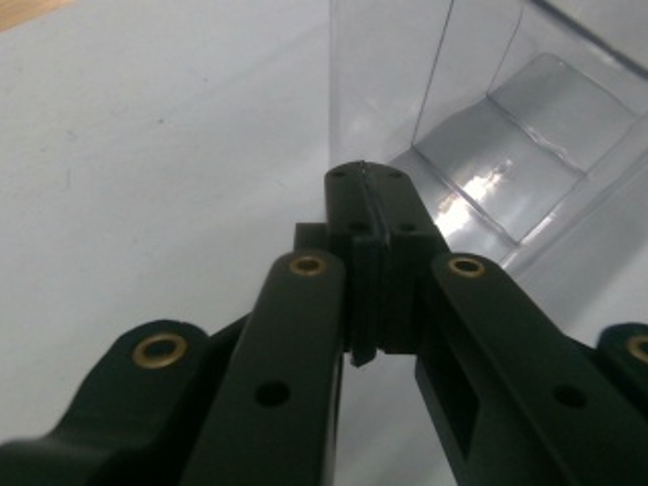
* **camera range gap the point at column 114, row 98 over the point at column 474, row 223:** 2.5 centimetres.
* **sensor-to-container at column 531, row 112 distance:** 17.5 centimetres.
* **est. distance the container at column 531, row 112 to the point at column 339, row 142:** 7.9 centimetres.
* **the point at column 13, row 108 z-depth:** 17.2 centimetres.
